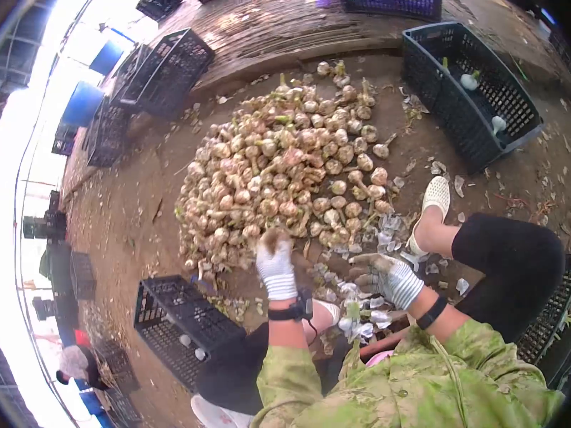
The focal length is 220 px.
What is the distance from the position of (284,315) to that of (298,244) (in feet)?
1.15

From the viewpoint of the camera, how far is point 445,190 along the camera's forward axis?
51.3cm

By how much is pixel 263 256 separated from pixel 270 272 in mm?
34

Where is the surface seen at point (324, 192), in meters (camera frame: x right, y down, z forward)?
(0.124, -0.070, 0.691)

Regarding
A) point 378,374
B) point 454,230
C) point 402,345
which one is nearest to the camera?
point 378,374

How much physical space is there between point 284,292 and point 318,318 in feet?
0.90

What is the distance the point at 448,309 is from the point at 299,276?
50.3cm

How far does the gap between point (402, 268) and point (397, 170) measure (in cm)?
38.5

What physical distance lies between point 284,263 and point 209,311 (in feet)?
1.95

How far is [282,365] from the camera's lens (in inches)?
12.16

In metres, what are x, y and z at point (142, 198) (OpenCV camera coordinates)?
(-0.834, -0.095, 1.082)

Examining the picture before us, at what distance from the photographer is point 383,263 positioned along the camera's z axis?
34.7 cm

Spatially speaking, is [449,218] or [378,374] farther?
[449,218]

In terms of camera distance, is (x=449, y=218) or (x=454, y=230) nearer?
(x=454, y=230)

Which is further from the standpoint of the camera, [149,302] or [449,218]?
[149,302]

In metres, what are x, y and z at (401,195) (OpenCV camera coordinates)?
(0.358, -0.058, 0.608)

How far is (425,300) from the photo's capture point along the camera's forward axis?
293 mm

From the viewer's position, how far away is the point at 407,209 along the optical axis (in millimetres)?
604

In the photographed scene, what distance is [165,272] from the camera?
3.152 ft

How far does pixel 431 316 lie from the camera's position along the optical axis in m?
0.28

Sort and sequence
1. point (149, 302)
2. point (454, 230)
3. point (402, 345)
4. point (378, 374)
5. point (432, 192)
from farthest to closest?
1. point (149, 302)
2. point (432, 192)
3. point (454, 230)
4. point (402, 345)
5. point (378, 374)

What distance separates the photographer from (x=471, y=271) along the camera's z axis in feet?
1.62

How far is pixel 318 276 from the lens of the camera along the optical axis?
2.215 feet
